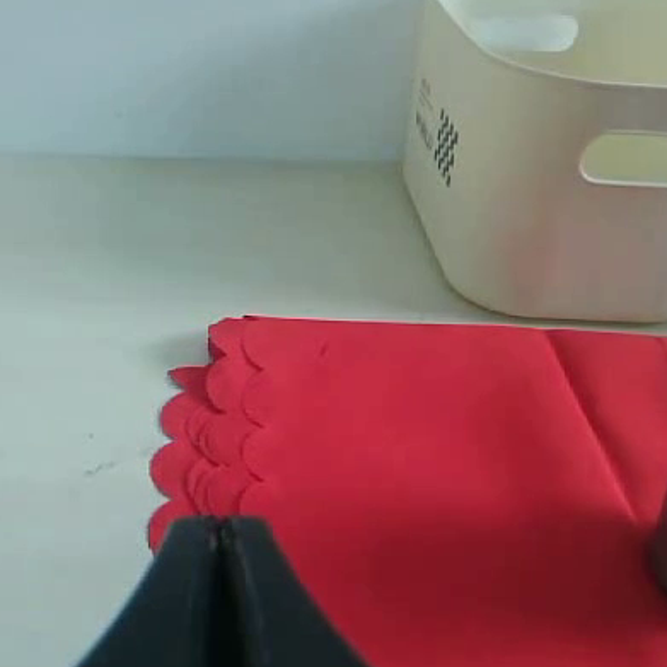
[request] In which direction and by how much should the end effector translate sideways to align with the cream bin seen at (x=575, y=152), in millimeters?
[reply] Just about 180 millimeters to the right.
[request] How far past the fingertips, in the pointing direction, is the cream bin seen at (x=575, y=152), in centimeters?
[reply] 33.4 centimeters or so.
